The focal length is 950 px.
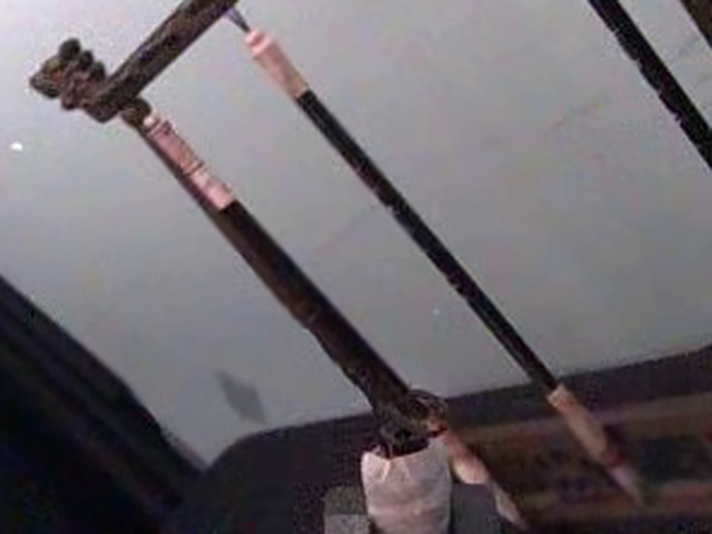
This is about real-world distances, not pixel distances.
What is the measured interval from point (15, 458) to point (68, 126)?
0.434m

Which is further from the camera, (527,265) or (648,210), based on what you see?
(527,265)

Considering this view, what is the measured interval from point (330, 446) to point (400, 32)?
0.436 metres

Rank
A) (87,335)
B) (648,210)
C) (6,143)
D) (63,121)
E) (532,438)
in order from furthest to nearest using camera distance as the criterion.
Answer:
(87,335) > (6,143) > (63,121) > (648,210) > (532,438)

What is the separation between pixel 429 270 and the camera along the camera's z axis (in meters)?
0.664

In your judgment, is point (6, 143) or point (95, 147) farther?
point (6, 143)

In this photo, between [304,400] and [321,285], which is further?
[304,400]

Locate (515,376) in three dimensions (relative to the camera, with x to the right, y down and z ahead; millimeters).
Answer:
(116, 79, 694)

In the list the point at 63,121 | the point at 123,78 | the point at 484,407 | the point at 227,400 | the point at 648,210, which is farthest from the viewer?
the point at 227,400

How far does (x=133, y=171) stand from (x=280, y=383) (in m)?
0.253

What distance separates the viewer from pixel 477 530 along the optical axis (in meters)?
0.149

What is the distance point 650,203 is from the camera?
0.521 meters

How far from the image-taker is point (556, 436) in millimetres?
417

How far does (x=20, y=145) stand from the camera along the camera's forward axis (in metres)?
0.837

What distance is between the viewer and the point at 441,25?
0.508 metres

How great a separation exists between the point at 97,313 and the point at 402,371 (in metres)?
0.387

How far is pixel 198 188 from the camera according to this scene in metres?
0.409

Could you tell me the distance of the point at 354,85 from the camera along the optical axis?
57.5 cm

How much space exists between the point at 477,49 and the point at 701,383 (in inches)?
9.35

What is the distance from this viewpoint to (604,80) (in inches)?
18.89

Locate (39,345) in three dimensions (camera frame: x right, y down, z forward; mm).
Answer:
(-353, 86, 1064)

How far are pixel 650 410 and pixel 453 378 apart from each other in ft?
1.199

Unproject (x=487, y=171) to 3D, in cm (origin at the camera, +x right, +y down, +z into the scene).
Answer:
(7.9, -5.8, 57.0)
